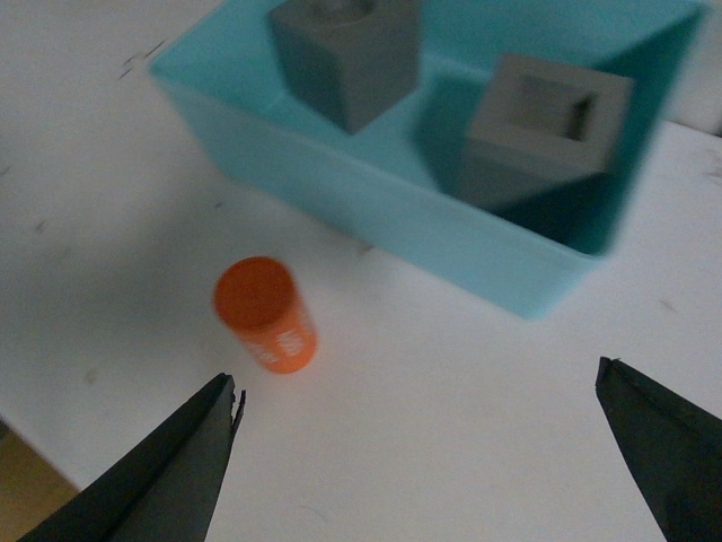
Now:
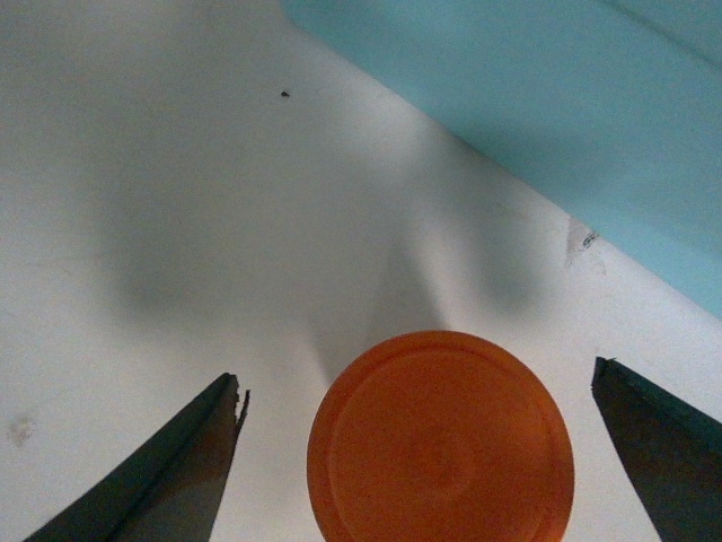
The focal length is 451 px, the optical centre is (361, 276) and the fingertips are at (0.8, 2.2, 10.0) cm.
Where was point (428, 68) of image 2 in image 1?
[281, 173]
